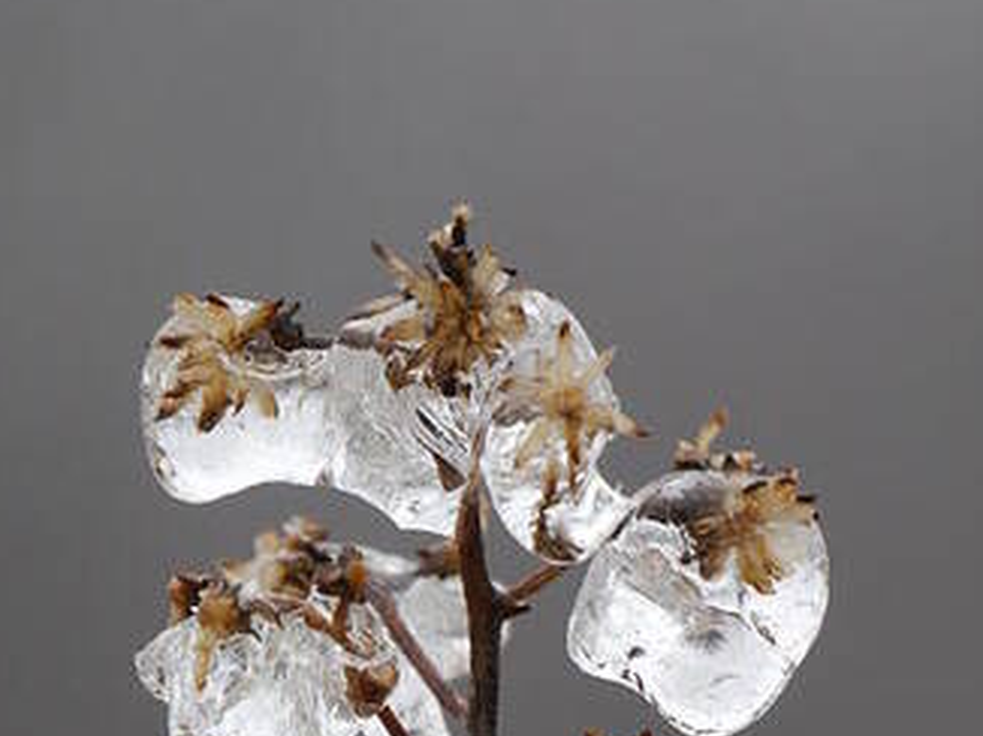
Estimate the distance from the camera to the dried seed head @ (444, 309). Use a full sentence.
The dried seed head @ (444, 309) lies at roughly 20.8 centimetres from the camera.

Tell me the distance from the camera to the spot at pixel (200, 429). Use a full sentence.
The distance between the lens and the spot at pixel (200, 429) is 21.3 centimetres.

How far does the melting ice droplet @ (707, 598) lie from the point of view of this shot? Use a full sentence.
Looking through the camera, the melting ice droplet @ (707, 598) is about 21.7 centimetres away.

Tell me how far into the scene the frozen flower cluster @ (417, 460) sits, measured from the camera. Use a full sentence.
The distance from the camera to the frozen flower cluster @ (417, 460) is 21.9 centimetres.

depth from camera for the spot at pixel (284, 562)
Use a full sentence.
Measured from the camera, the spot at pixel (284, 562) is 20.8 centimetres away.

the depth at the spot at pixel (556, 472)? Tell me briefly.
The depth of the spot at pixel (556, 472) is 21.0 centimetres.

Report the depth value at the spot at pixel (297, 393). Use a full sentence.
From the lens, the spot at pixel (297, 393) is about 21.6 centimetres away.

